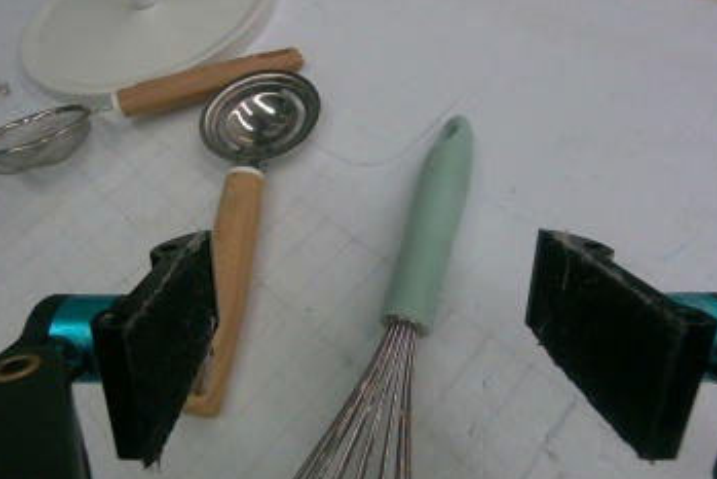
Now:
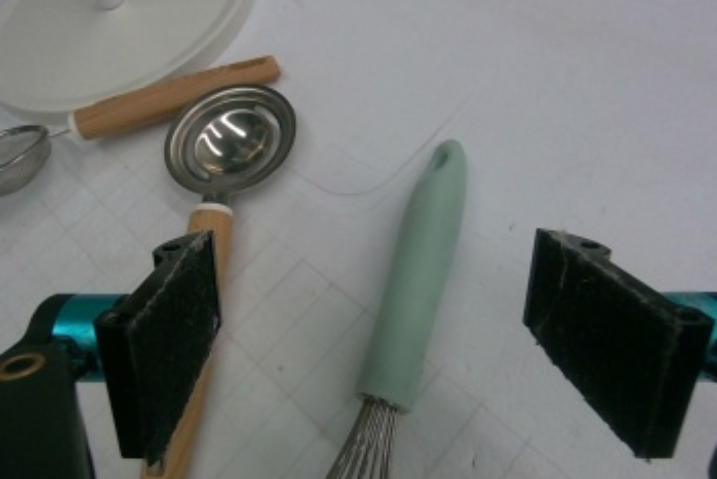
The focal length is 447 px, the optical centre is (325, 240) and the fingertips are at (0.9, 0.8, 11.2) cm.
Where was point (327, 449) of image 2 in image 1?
[352, 375]
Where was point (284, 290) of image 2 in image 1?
[310, 244]
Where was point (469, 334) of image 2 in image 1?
[478, 278]
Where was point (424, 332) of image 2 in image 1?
[439, 269]
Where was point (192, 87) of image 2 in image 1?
[224, 72]
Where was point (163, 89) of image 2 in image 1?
[198, 73]
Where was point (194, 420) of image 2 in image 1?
[231, 350]
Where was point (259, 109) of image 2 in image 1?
[285, 92]
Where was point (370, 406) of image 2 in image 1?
[393, 329]
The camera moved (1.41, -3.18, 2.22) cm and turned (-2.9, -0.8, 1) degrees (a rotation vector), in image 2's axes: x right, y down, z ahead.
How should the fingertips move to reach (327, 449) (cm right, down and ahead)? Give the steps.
Same point in image 1: (352, 375)
Lens distortion: small
Corrected for the turn = (352, 375) rotated by (2.9, 0.8, -1) degrees = (360, 350)
Parallax in y = 350 - 449 = -99 px
Pixels from centre = 350 - 240 = 110 px
Depth = (focal length * move down - pixels from centre * move ahead) / parallax = (447 * (-3.18) - 110 * 2.22) / (-99) = (-1421.46 - 244.2) / (-99) = -1665.66 / (-99) = 16.8 cm
Right of the camera = (x - centre x) * depth / focal length = (327 - 325) * 16.8 / 447 = 0.1 cm
Down from the camera = (y - centre y) * depth / focal length = (449 - 240) * 16.8 / 447 = 7.9 cm
Offset = (right, down, depth) - fingertips = (0.1, 7.9, 16.8) - (0.9, 0.8, 11.2) = (-0.8, 7.1, 5.6) cm
Would closing now pinch that exact spot? no
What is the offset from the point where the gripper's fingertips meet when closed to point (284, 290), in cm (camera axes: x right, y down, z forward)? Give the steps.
Same point in image 1: (310, 244)
Lens distortion: small
Corrected for the turn = (310, 244) rotated by (2.9, 0.8, -1) degrees = (316, 222)
Parallax in y = 222 - 290 = -68 px
Pixels from centre = 222 - 240 = -18 px
Depth = (focal length * move down - pixels from centre * move ahead) / parallax = (447 * (-3.18) - (-18) * 2.22) / (-68) = (-1421.46 - (-39.96)) / (-68) = -1381.5 / (-68) = 20.3 cm
Right of the camera = (x - centre x) * depth / focal length = (284 - 325) * 20.3 / 447 = -1.9 cm
Down from the camera = (y - centre y) * depth / focal length = (290 - 240) * 20.3 / 447 = 2.3 cm
Offset = (right, down, depth) - fingertips = (-1.9, 2.3, 20.3) - (0.9, 0.8, 11.2) = (-2.8, 1.5, 9.1) cm
Would closing now pinch that exact spot? no
